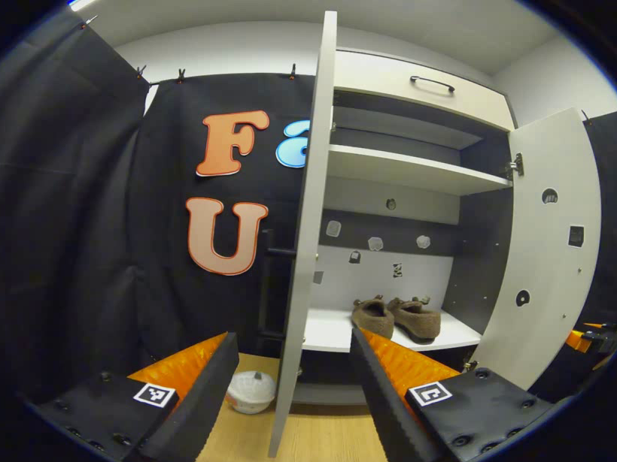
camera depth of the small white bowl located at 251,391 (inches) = 19.0
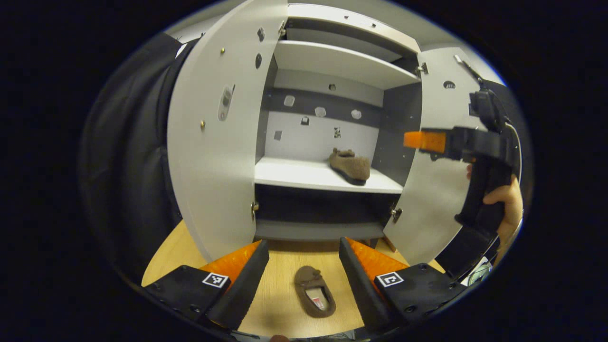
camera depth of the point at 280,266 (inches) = 16.9
